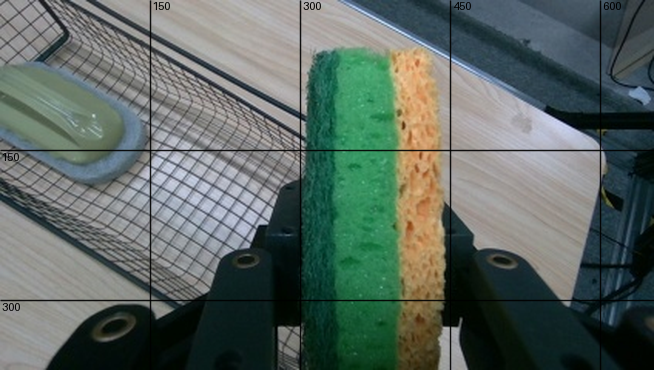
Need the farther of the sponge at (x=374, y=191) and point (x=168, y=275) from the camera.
point (x=168, y=275)
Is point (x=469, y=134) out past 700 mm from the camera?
no
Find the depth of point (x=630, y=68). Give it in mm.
1213 mm
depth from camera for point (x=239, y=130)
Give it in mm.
335 mm
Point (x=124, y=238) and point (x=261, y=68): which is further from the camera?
point (x=261, y=68)
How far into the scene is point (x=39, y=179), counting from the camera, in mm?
295 mm
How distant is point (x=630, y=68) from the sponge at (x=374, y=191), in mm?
1644 mm
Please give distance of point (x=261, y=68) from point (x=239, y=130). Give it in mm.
78 mm
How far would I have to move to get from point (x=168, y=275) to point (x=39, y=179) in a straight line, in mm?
147 mm
